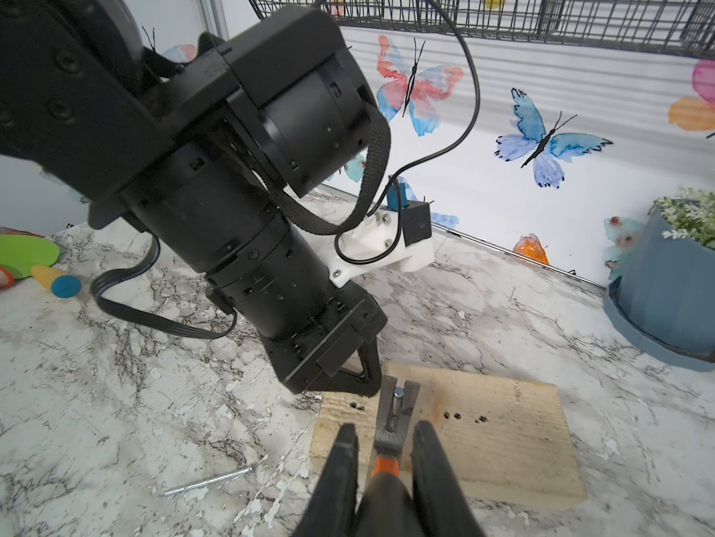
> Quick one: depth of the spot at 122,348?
34.2 cm.
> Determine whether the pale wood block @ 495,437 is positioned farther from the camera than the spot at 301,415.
Nope.
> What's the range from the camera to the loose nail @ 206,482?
24.5 cm.
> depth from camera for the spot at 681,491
22.9 cm.
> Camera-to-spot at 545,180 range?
42.0 cm.
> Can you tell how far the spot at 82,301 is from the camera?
39.4 cm.
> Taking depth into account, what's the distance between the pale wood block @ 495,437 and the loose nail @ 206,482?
22.7 cm.
